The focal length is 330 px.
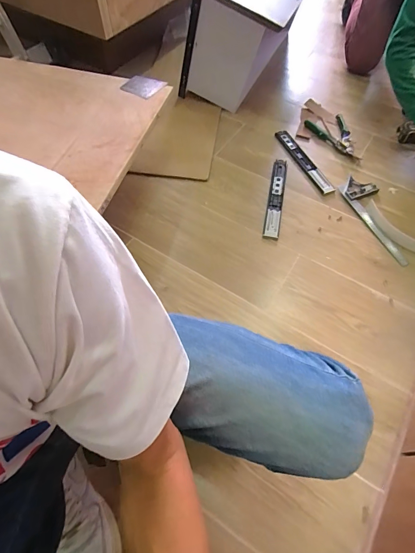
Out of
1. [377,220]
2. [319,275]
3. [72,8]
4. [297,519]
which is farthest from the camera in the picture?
[72,8]

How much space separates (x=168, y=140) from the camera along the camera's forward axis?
3.665 ft

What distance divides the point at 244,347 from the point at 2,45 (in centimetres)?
170.0

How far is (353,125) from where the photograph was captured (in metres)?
1.166

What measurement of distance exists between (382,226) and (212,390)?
0.808m

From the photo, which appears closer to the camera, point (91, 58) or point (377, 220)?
point (377, 220)

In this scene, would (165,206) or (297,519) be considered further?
(165,206)

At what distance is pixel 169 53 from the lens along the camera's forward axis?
1430mm

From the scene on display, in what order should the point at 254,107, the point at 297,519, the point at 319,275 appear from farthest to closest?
the point at 254,107
the point at 319,275
the point at 297,519

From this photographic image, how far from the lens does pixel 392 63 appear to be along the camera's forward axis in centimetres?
97.4

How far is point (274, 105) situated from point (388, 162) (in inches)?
19.74

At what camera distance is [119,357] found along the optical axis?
20.0 centimetres

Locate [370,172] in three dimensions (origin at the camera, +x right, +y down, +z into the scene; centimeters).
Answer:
(51.8, -33.2, 104.7)

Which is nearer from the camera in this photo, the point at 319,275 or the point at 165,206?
the point at 319,275

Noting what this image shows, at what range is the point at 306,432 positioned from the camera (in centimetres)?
29.8

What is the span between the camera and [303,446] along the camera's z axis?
296 mm

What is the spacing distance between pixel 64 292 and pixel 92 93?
0.862 meters

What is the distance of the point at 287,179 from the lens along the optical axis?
3.334 feet

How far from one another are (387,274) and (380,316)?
0.128 metres

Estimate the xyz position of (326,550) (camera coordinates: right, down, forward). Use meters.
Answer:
(0.200, 0.464, 0.556)

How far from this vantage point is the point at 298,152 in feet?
3.548

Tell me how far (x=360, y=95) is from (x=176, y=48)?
0.796 metres

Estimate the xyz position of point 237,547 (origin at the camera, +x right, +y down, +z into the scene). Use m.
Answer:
(0.051, 0.459, 0.557)
